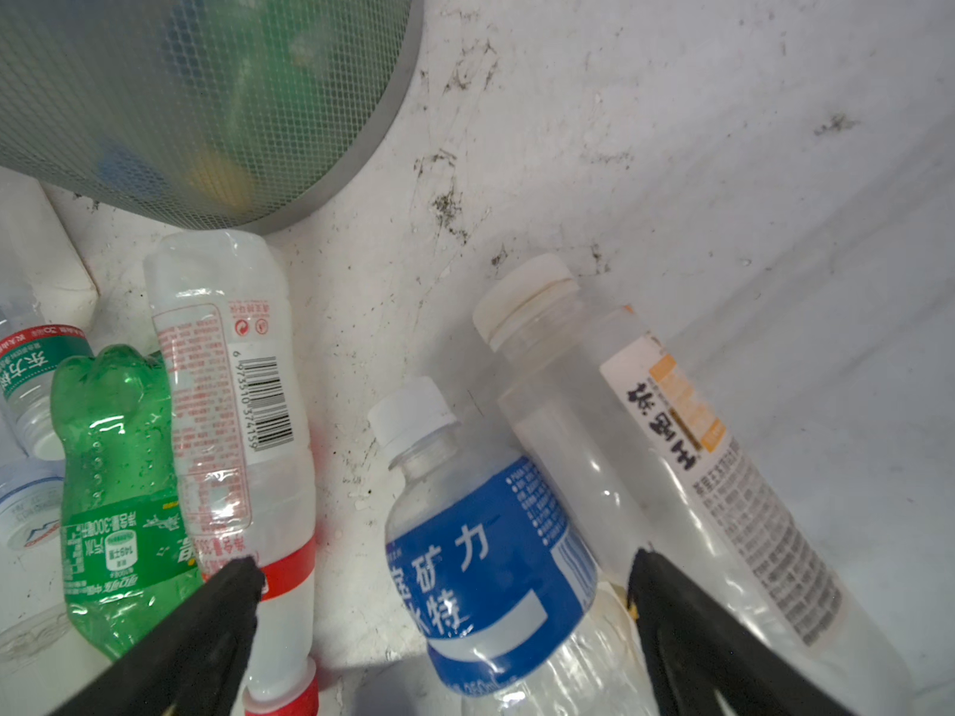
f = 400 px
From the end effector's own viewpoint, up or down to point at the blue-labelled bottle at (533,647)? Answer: down
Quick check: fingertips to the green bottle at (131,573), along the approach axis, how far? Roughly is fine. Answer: 5 cm
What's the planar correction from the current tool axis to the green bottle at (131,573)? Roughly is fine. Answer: 13 cm to the left, then 6 cm down
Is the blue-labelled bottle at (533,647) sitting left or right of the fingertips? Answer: right
